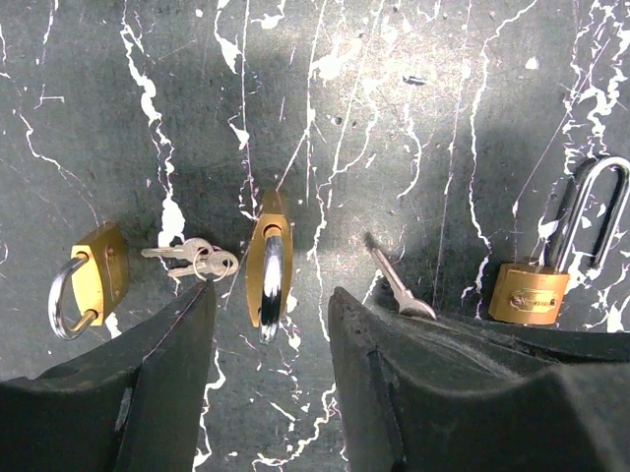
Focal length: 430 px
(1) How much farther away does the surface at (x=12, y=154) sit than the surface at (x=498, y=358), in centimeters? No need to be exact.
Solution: The surface at (x=12, y=154) is farther by 3 cm.
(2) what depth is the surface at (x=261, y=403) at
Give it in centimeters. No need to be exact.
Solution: The surface at (x=261, y=403) sits about 23 cm away.
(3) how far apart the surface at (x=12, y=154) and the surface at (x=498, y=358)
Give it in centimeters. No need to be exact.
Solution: Around 21 cm.
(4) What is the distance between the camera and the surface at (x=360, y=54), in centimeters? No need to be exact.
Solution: Somewhere near 18 cm.
